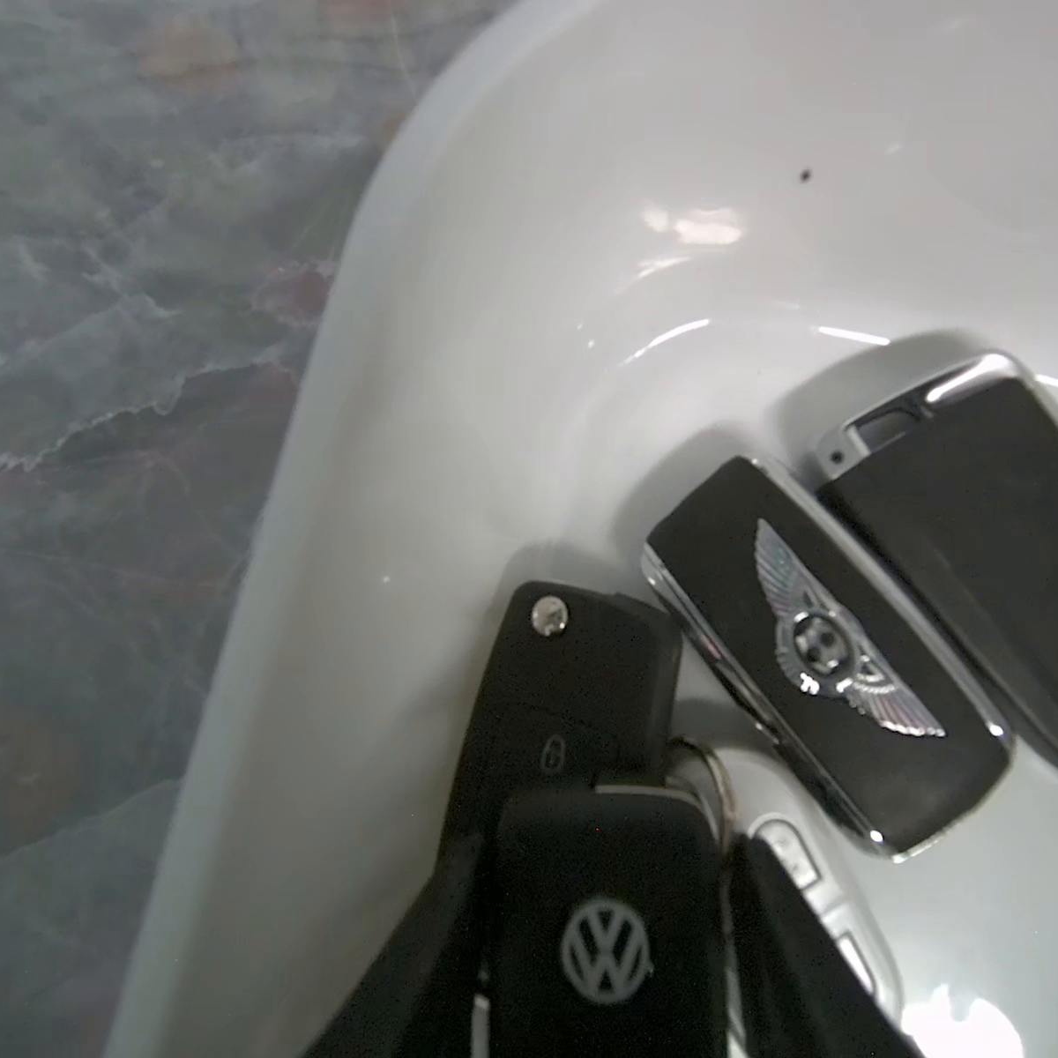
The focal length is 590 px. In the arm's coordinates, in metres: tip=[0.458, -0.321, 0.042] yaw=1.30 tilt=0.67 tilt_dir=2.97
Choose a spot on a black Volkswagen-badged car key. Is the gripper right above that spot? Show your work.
Black Volkswagen-badged car key: pixel (602, 943)
Spot straight below the gripper: (617, 866)
Gap right in the image: about 0.000 m
Gap up in the image: about -0.002 m
Image right, in the arm's axes = (cos(yaw), sin(yaw)) = (cos(1.30), sin(1.30)) = (0.267, 0.964)
Image up, in the arm's axes = (-sin(yaw), cos(yaw)) = (-0.964, 0.267)
Move = gap right * image right + gap up * image up = 0.000 * (0.267, 0.964) + (-0.002) * (-0.964, 0.267) = (0.002, -0.001) m
New position = tip + move = (0.458, -0.321) + (0.002, -0.001) = (0.460, -0.322) m
Distance to move = sqrt(0.002^2 + (-0.001)^2) = 0.002 m
Lined up (within 0.02 m)? 0.002 < 0.02, so yes
